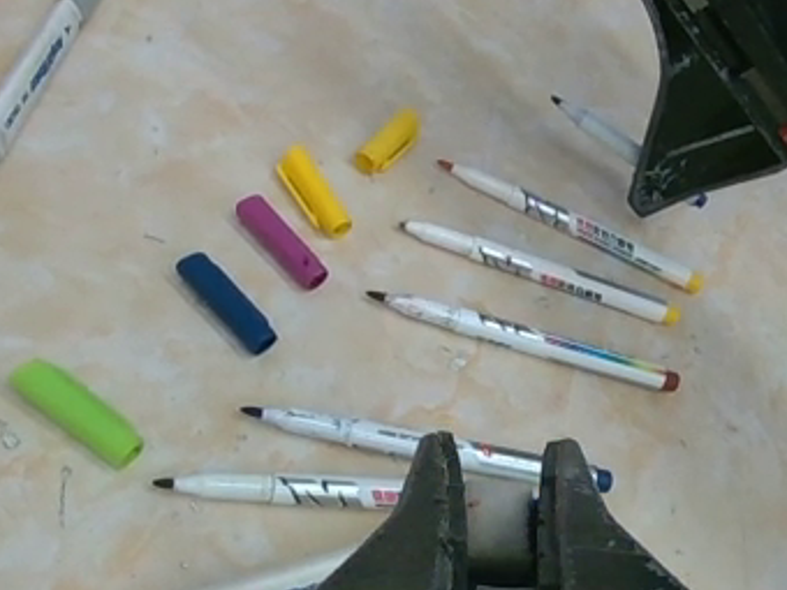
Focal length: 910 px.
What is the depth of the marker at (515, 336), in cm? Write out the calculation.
Physical size: about 13.5 cm
Opposite edges: (366, 292), (677, 385)
Size in the image = sqrt((677 - 366)^2 + (385 - 292)^2) = 325 px
Depth = focal length * physical size / size in the image = 910 * 13.5 / 325 = 37.8 cm
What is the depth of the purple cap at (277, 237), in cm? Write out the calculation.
Physical size: about 4.4 cm
Opposite edges: (242, 199), (318, 283)
Size in the image = sqrt((318 - 242)^2 + (283 - 199)^2) = 113 px
Depth = focal length * physical size / size in the image = 910 * 4.4 / 113 = 35.4 cm
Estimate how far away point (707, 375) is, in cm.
40.5
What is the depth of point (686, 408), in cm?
38.8
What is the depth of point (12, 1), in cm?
36.3
